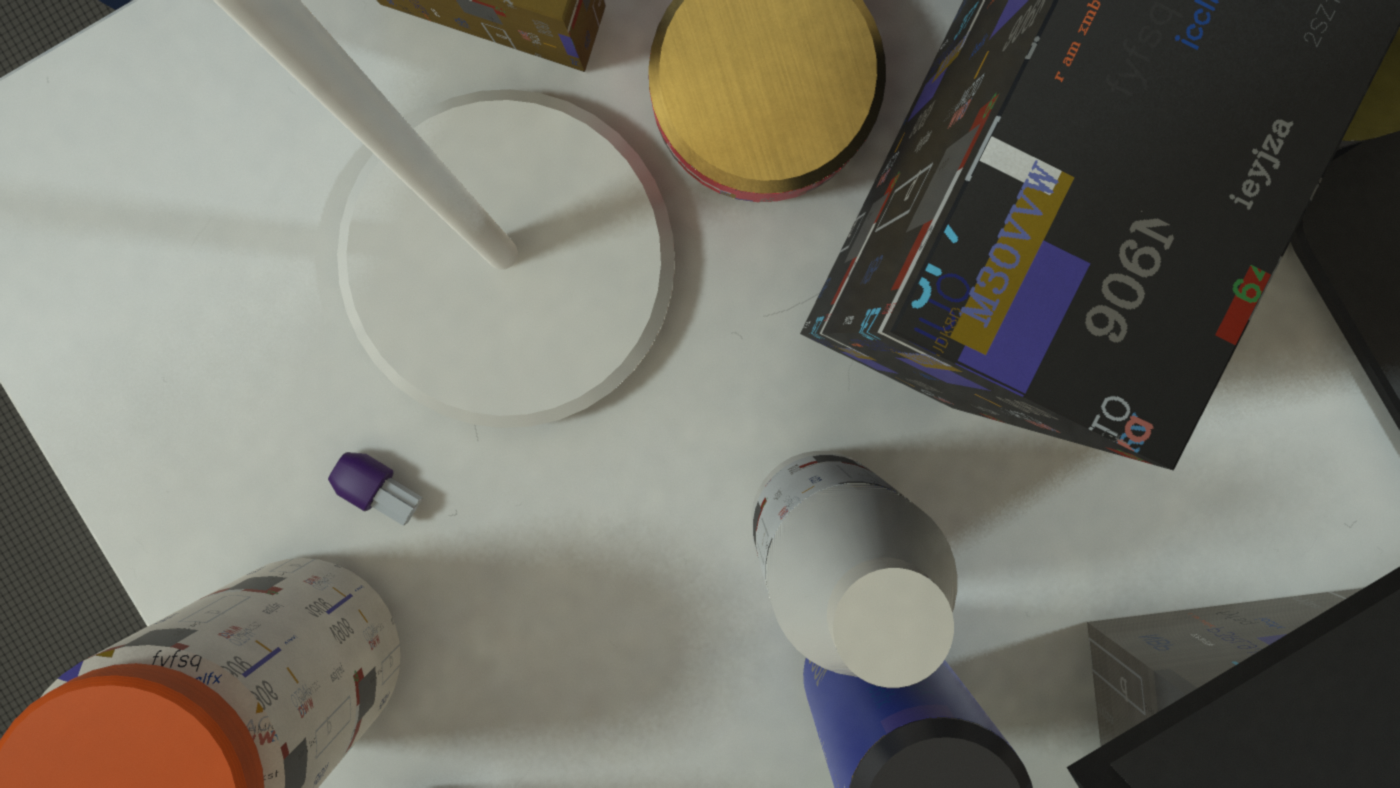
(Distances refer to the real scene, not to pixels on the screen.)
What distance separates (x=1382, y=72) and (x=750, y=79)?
19.3 cm

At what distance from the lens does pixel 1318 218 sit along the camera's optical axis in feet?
1.39

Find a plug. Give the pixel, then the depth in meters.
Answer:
(372,487), 0.423 meters

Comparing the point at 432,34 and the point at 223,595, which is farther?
the point at 432,34

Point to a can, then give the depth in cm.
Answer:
(766, 91), 39.6 cm

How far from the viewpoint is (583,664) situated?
442 millimetres

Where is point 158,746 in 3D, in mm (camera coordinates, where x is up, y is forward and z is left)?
(-92, 292, 141)

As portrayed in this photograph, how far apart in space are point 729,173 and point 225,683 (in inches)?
9.05

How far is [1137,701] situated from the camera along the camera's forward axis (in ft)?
1.30

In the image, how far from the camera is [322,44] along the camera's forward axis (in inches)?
8.99

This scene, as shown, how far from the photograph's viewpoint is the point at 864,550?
0.30 m

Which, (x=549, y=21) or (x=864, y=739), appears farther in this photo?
(x=549, y=21)

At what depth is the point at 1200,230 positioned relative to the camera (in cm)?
23.0

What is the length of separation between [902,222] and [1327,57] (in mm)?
102

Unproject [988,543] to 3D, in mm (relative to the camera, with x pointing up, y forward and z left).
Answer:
(-59, 440, -113)

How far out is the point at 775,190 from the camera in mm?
401

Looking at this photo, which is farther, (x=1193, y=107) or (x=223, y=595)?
(x=223, y=595)

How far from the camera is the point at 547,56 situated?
0.42 meters

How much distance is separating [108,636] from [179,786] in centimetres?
124.3
